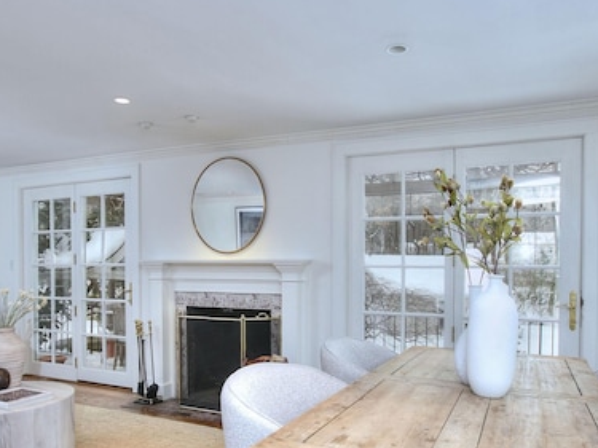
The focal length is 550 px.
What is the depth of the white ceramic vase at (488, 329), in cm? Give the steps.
Opposite edges: (495, 275), (488, 398)
True size ~ 35.3 cm
Size in pixels = sqrt((495 - 488)**2 + (398 - 275)**2) = 123 px
Distance from the camera = focal length * true size / size in pixels = 550 * 35.3 / 123 = 157.8 cm
